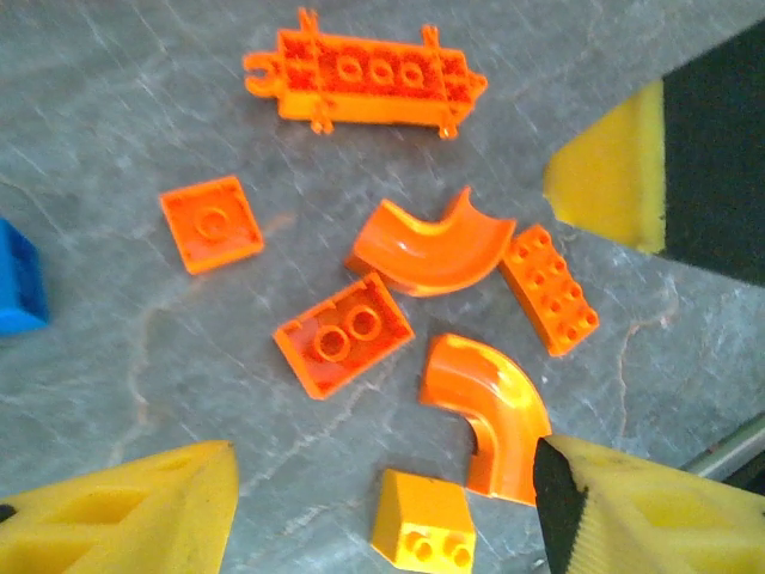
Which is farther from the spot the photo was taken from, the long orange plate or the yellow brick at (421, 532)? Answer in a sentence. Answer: I think the long orange plate.
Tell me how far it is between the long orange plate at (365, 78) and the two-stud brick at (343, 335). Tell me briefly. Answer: Approximately 4.9 inches.
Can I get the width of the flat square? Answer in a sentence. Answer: That'd be about 1.3 inches.
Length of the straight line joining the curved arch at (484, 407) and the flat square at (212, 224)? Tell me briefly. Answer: 5.6 inches
